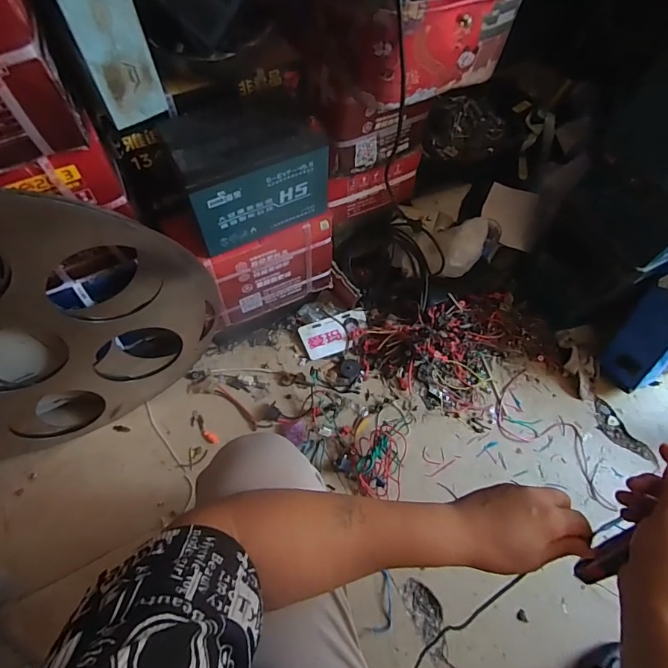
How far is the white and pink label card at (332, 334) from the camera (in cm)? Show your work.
Edges: (301, 342), (366, 321)
True size ≈ 16.1 cm
Size in pixels = √((366 − 301)² + (342 − 321)²) = 68 px
Focal length ≈ 430 px
Depth = focal length × true size / size in pixels = 430 × 16.1 / 68 = 101.8 cm
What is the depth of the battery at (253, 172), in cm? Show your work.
Edges: (157, 181), (327, 181)
True size ≈ 26.6 cm
Size in pixels = 327 − 157 = 170 px
Depth = focal length × true size / size in pixels = 430 × 26.6 / 170 = 67.3 cm
